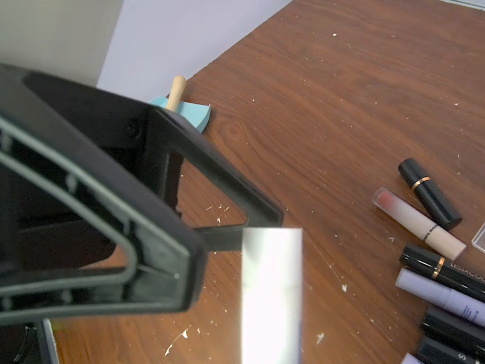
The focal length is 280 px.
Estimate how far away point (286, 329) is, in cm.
9.0
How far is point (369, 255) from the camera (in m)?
0.294
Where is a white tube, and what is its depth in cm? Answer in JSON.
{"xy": [268, 312], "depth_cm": 9.0}
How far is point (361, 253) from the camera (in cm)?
29.8
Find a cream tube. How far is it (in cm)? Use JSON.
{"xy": [440, 240], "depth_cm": 26.8}
